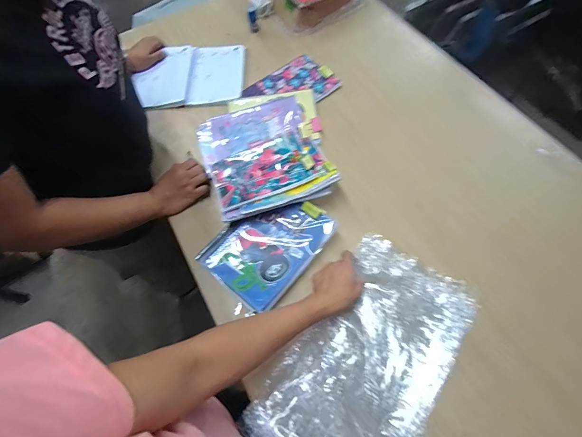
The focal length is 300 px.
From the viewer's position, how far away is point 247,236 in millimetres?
593

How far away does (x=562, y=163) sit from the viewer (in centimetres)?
68.6

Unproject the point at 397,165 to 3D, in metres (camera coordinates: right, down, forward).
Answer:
(0.290, -0.145, 0.815)

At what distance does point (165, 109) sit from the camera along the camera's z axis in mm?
812

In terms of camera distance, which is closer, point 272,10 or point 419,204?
point 419,204

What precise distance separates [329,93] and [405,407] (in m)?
0.710

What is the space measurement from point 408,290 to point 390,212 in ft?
1.038

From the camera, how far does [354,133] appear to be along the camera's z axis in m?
0.789

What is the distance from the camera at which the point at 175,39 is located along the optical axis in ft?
3.089

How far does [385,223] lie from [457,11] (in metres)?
1.772

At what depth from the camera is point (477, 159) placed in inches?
30.54

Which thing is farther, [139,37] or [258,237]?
[139,37]

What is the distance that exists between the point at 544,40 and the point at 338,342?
2.349 metres

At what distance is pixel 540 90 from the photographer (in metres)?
1.926

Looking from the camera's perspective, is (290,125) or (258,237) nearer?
(258,237)

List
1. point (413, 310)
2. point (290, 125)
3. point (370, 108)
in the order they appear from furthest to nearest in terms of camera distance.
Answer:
point (370, 108)
point (290, 125)
point (413, 310)

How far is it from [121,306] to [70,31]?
4.271 ft

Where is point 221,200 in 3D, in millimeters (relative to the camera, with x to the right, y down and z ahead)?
(-139, -37, 599)

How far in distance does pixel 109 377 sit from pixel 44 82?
1.256ft

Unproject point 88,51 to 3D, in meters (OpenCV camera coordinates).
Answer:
(-0.310, -0.255, 0.457)

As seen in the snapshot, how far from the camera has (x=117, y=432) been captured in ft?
0.718

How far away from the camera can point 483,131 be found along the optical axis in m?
0.772

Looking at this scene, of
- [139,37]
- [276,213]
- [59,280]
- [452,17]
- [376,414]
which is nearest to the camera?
[376,414]
